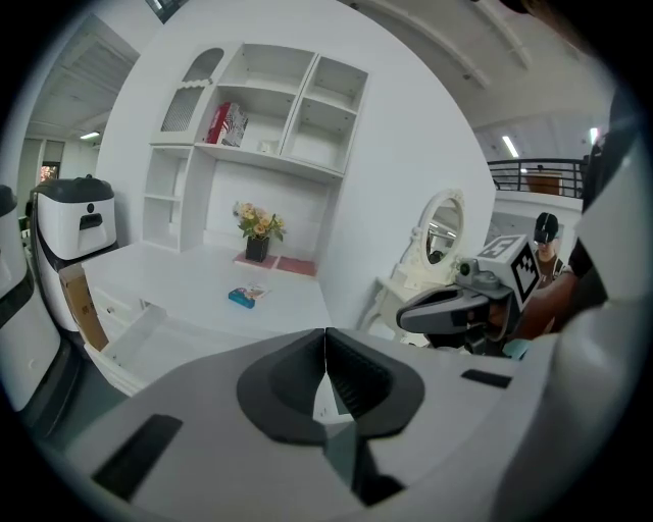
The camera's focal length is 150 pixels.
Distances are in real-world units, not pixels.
Q: What's the length of the vector from the point at x=408, y=296 to the point at x=261, y=189? Round it. Tell me briefly.
A: approx 112 cm
Q: How much distance separates the camera from the point at x=388, y=353? Round it. Tell me briefly.
A: Estimated at 7 cm.
Q: Determine whether the point at x=261, y=189 is positioned at a distance of less than 100 cm from the camera. Return a boolean.
A: true
Q: Distance from the point at x=238, y=252 to the point at x=217, y=278? Round it. Tell me briefly.
A: 34 cm or so.
Q: Depth estimate for the point at x=408, y=296, please. Round it. Answer in a sentence.
A: It's roughly 91 cm from the lens.
Q: Estimate depth: the point at x=289, y=245. Round it. Tell me briefly.
A: Roughly 94 cm from the viewpoint.
Q: Hey, which is nearer the camera, the point at x=238, y=252 or the point at x=217, y=278? Tell me briefly.
A: Closer: the point at x=217, y=278
